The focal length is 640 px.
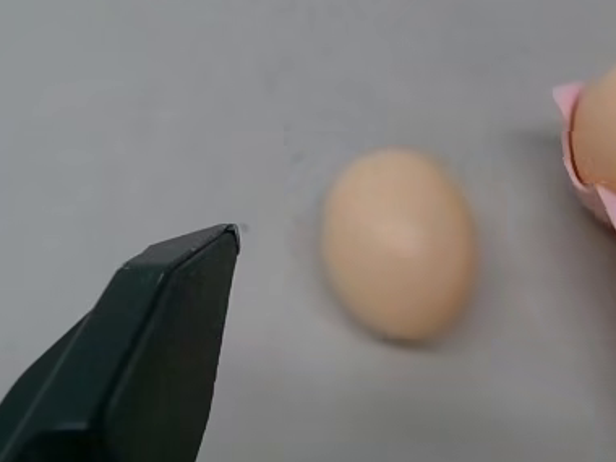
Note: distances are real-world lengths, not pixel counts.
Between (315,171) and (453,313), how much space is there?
6.3 centimetres

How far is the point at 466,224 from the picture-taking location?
5.92 inches

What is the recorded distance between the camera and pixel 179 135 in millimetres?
198

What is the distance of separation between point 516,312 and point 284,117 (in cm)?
9.2

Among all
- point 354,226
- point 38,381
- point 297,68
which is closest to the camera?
point 38,381

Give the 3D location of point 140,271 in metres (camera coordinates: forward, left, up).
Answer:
(0.079, 0.020, -0.005)

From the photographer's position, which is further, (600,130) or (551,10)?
(551,10)

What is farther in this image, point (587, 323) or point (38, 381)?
point (587, 323)

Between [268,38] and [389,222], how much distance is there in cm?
10.4

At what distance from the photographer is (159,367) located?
0.239ft

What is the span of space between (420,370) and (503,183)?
65 mm

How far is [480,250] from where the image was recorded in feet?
0.58

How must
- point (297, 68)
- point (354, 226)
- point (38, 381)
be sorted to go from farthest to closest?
point (297, 68) > point (354, 226) > point (38, 381)

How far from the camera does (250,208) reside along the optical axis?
18.5 cm

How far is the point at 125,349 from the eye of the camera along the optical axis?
0.224 ft

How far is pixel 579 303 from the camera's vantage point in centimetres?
16.9

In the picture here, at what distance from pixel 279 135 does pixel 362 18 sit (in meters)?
0.06

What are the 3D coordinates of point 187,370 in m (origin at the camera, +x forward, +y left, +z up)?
(0.081, 0.015, -0.017)

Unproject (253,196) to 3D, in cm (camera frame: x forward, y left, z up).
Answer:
(18.6, 1.5, 1.0)

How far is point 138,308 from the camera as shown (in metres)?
0.07

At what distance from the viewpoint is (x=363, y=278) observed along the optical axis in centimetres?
14.7

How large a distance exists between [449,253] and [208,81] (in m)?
0.10

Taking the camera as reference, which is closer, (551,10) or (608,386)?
(608,386)
